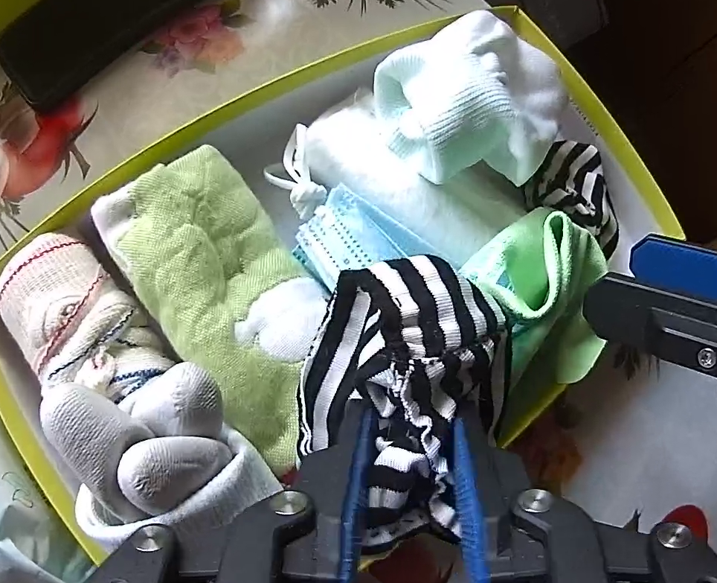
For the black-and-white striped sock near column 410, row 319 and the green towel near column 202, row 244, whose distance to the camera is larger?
green towel
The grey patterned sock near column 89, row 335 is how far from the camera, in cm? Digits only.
11.9
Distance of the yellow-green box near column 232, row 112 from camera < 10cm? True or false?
False
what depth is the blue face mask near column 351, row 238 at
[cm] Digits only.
14.5
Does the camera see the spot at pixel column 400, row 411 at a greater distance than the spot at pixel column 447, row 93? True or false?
False
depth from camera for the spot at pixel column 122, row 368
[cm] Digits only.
12.3
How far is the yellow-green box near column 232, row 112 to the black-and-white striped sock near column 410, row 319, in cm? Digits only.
10.4
